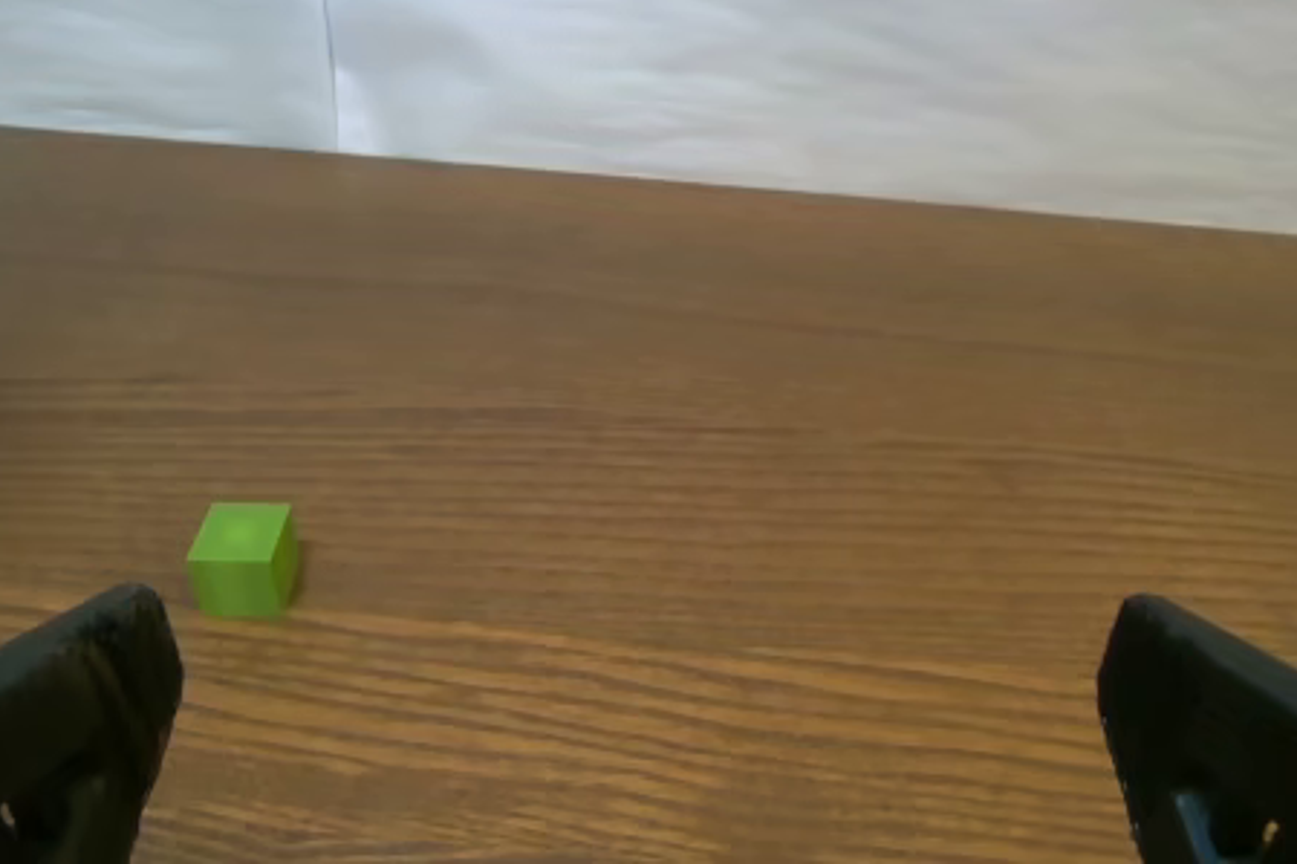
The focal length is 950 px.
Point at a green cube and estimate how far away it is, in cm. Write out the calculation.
Location: (244, 556)
Endpoints: (244, 504), (244, 616)
Size in pixels = 616 - 504 = 112 px
True size ~ 3.7 cm
Distance = focal length * true size / size in pixels = 950 * 3.7 / 112 = 31.4 cm
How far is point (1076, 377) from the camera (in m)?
0.467
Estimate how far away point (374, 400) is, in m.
0.415
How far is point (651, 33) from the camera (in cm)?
58.6
